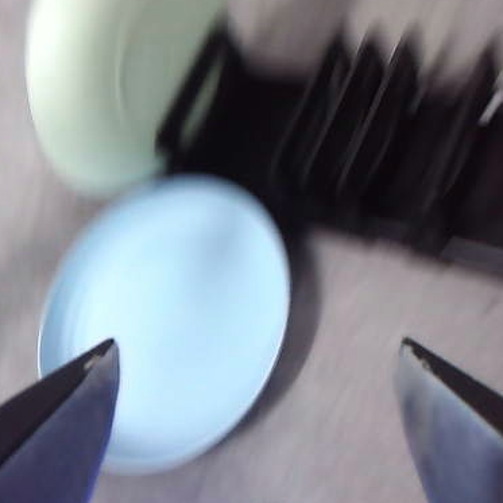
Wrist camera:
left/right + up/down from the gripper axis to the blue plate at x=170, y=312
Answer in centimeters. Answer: 6.5 to the left / 13.9 down
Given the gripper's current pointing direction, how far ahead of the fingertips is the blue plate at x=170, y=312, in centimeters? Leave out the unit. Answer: 27.8
